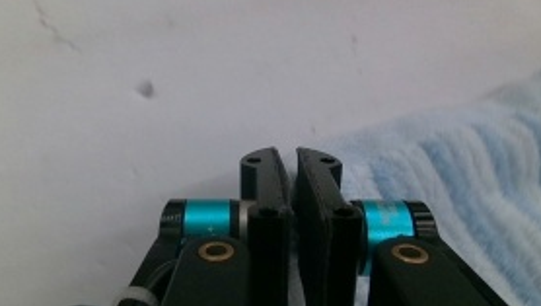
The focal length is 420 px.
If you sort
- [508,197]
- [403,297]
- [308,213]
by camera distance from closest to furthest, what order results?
[403,297] < [308,213] < [508,197]

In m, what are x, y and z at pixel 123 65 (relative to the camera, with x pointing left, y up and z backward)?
(0.048, 0.029, -0.135)

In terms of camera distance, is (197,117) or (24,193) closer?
(24,193)

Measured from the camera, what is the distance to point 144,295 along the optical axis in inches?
2.58

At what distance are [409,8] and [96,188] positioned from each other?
5.93 inches

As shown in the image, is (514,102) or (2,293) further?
(514,102)

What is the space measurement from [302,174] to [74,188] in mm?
61

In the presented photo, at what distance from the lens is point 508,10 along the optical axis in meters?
0.204

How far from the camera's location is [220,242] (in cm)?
7.3

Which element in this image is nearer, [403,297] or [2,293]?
[403,297]

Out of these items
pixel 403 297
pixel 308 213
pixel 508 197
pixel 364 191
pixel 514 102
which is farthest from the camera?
pixel 514 102

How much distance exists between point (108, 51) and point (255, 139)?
0.189ft

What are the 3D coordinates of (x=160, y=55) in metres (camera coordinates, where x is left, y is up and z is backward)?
(0.037, 0.033, -0.141)

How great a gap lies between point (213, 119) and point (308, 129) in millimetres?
31

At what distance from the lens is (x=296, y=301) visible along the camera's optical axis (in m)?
0.089

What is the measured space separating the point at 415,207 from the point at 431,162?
0.047 meters

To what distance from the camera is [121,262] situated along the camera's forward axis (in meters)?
0.100

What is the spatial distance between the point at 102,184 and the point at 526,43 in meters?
0.186

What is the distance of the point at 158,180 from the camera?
0.115 m

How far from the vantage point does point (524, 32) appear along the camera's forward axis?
0.647ft

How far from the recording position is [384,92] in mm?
154

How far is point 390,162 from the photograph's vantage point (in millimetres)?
121

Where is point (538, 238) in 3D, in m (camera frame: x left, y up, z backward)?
(-0.075, -0.024, -0.122)
